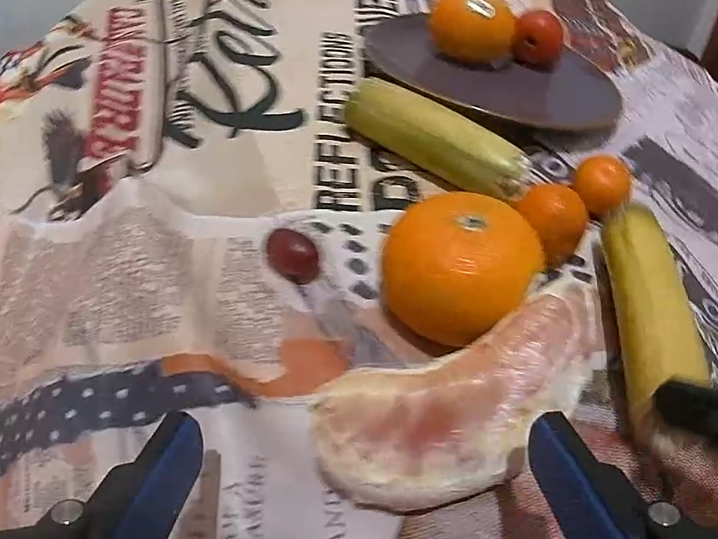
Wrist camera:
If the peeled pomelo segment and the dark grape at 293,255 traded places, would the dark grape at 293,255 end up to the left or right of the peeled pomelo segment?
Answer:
right
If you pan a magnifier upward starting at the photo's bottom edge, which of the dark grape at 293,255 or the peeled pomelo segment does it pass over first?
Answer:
the peeled pomelo segment
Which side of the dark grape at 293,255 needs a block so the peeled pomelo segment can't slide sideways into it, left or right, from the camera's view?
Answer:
right
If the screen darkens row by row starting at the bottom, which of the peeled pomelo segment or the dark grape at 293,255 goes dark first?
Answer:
the peeled pomelo segment
